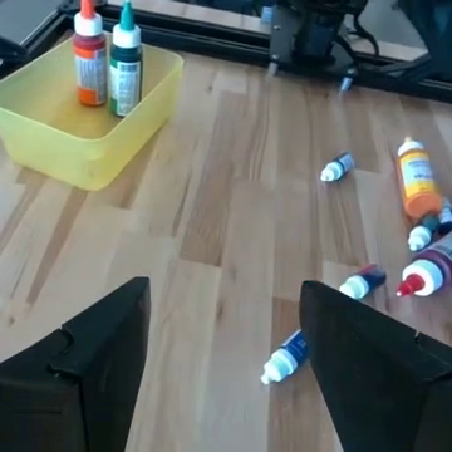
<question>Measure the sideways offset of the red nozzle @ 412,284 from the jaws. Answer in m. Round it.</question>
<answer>0.17 meters right.</answer>
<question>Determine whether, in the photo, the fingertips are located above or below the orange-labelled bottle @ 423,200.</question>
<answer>Below.</answer>
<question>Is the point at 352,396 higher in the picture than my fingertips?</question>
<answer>No.</answer>
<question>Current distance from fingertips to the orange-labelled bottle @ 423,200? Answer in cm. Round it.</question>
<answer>37 centimeters.</answer>
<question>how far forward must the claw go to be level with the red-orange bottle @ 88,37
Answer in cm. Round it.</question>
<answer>37 centimeters.</answer>
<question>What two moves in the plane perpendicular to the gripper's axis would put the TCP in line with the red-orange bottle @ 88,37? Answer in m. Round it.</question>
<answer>0.12 meters left, 0.10 meters up.</answer>
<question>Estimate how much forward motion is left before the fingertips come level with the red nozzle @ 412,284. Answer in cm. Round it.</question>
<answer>20 centimeters.</answer>
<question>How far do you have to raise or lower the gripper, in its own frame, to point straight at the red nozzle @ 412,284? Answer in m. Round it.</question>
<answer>0.10 meters down.</answer>
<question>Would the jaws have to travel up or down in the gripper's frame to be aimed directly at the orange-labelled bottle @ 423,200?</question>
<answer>Down.</answer>
